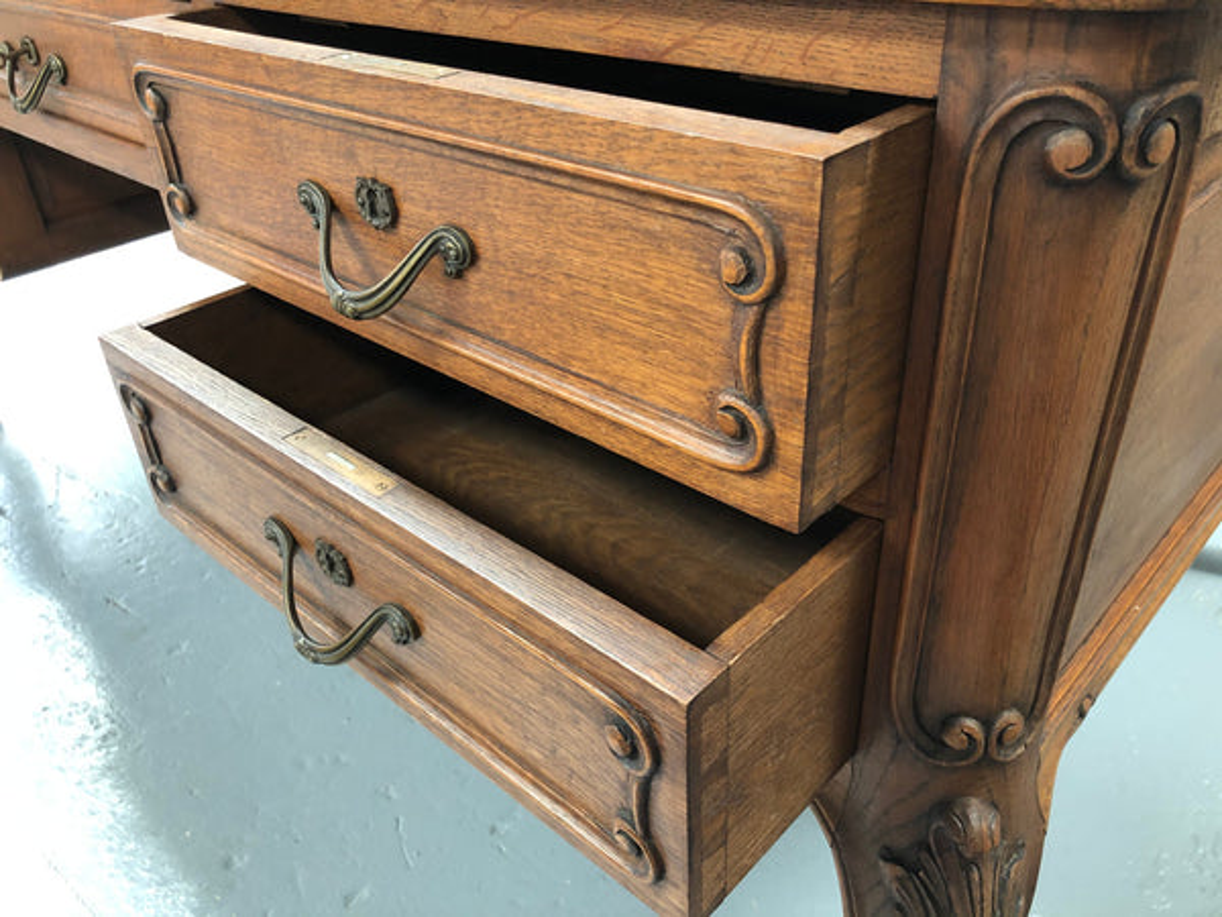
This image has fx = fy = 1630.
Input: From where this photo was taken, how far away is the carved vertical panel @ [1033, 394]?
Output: 80.7 centimeters
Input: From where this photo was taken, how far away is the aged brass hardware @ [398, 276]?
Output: 91.6 centimeters
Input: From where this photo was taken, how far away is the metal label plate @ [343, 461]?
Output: 100.7 centimeters
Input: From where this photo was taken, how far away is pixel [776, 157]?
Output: 73.2 centimeters
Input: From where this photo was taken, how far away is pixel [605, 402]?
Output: 87.6 centimeters
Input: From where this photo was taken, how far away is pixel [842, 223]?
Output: 74.5 centimeters
